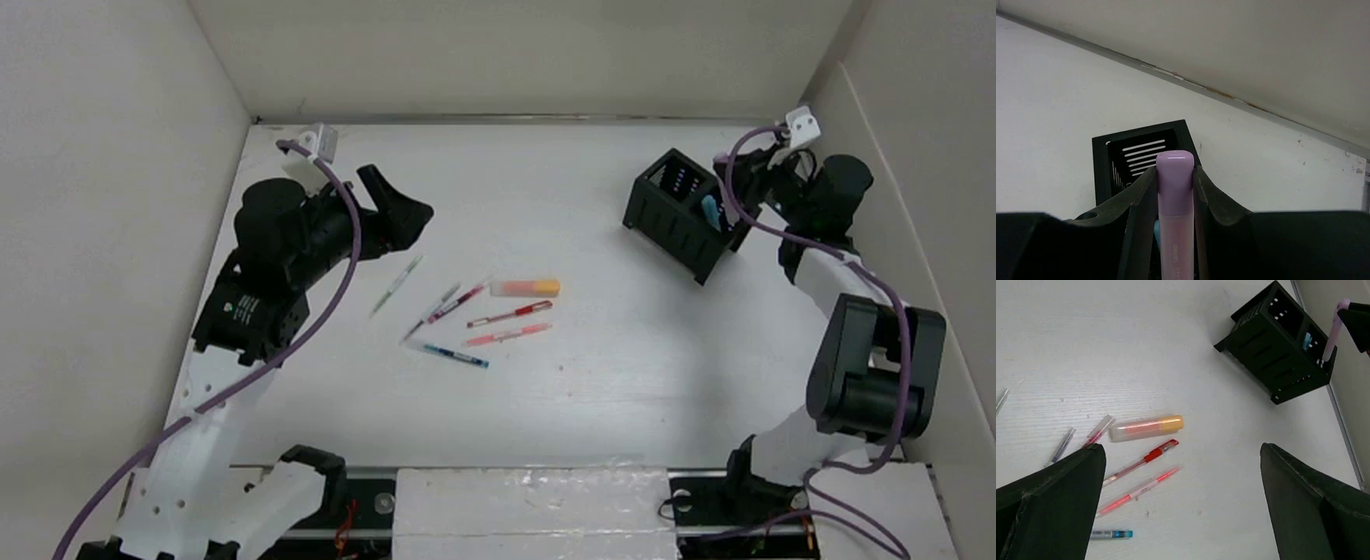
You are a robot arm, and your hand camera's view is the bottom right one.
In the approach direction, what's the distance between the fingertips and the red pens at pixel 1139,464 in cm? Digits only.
15.9

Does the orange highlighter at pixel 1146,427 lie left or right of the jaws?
left

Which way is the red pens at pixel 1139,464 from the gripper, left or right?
left

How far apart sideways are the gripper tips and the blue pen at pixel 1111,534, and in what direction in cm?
left by 10.2

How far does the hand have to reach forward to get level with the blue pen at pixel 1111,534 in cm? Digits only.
6.1

